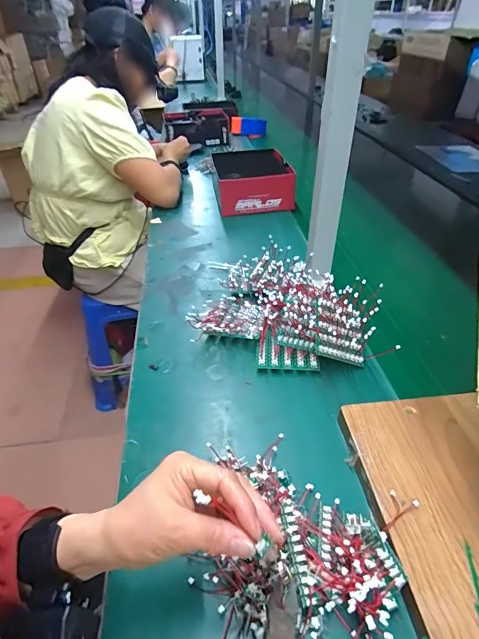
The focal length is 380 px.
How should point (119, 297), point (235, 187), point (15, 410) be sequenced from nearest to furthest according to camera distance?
point (235, 187), point (119, 297), point (15, 410)

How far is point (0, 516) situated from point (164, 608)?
0.158 meters

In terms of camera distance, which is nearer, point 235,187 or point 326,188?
point 326,188

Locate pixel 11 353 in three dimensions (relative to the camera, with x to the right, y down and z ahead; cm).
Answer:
(-99.3, 14.8, 165.1)

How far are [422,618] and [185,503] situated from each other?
0.681 feet

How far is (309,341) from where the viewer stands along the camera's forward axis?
0.529m

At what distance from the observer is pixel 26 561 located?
279 millimetres

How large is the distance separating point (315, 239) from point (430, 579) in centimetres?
48.9

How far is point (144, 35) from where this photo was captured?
1.027 meters

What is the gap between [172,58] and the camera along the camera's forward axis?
203.4 cm

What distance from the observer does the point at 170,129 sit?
4.645 ft

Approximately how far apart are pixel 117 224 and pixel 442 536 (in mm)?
1022

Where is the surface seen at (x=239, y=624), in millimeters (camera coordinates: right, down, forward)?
(0, 244, 303)

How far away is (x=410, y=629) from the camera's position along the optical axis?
12.10 inches

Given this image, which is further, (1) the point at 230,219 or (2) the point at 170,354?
(1) the point at 230,219

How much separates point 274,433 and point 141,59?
112.5 cm

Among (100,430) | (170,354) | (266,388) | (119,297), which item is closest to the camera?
(266,388)

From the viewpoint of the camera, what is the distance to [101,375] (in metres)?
1.308

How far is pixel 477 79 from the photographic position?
1.905m

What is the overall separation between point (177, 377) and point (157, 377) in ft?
0.090

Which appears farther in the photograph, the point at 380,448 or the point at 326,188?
the point at 326,188

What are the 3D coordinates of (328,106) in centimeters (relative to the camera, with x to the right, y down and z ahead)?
(12.2, -29.3, 52.2)

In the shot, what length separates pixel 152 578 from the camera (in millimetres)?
344
